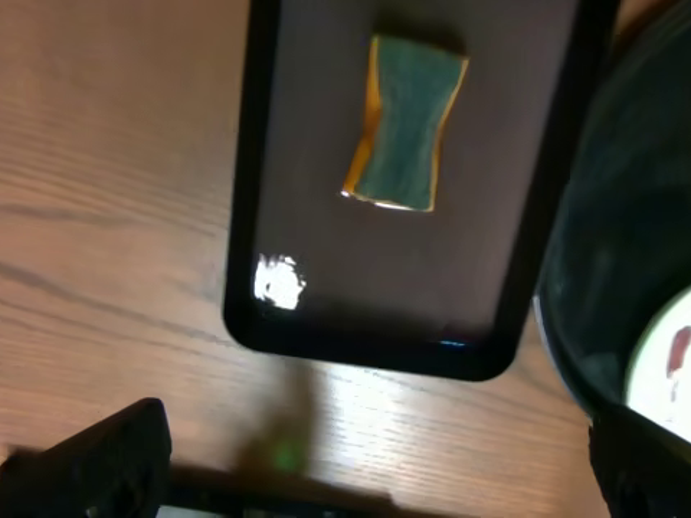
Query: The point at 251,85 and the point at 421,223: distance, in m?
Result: It's about 0.133 m.
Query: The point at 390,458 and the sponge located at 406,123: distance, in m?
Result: It's about 0.253 m.
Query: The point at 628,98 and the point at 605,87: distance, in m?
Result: It's about 0.018 m.
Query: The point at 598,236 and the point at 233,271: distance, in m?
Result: It's about 0.243 m.
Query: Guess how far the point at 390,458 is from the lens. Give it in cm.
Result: The point at 390,458 sits about 36.2 cm away.
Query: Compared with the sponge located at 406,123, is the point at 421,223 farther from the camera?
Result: Yes.
